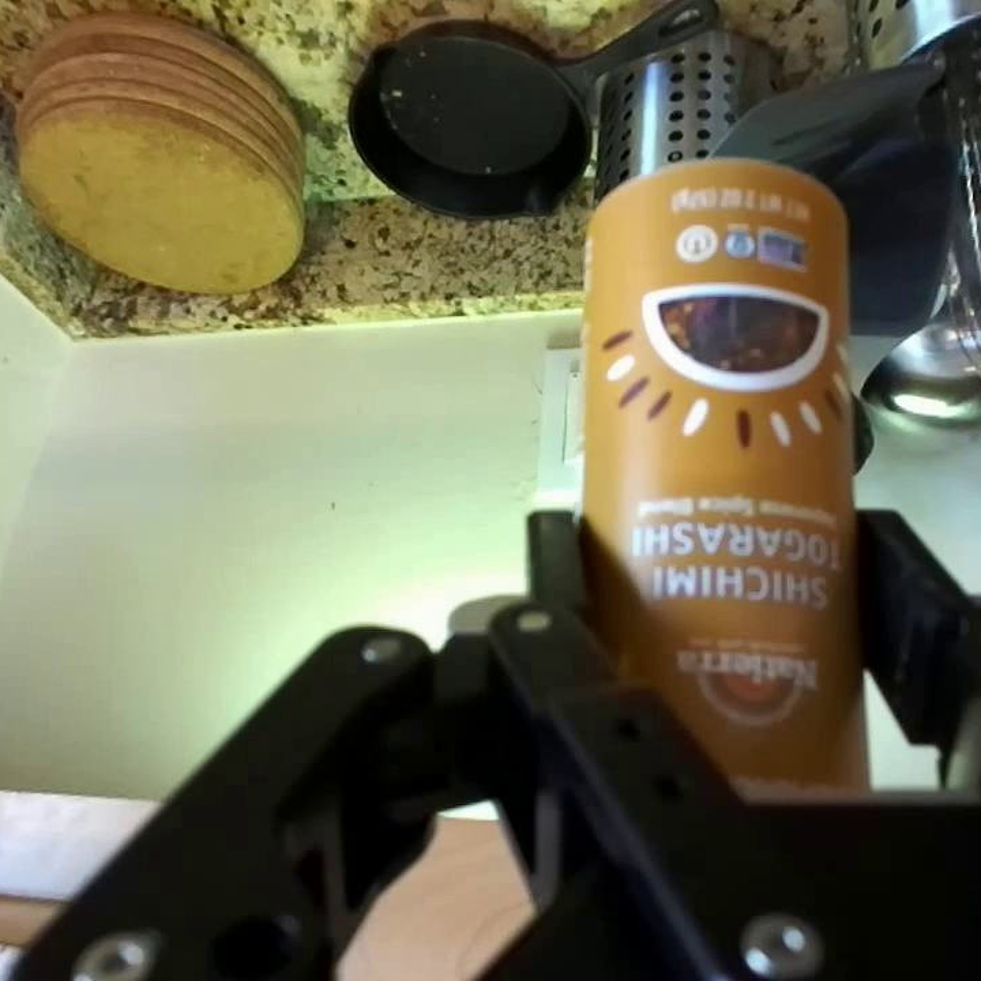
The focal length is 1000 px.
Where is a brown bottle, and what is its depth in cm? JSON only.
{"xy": [715, 499], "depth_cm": 14.6}
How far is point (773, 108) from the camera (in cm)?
32.3
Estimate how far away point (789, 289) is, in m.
0.156
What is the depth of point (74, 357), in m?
0.785
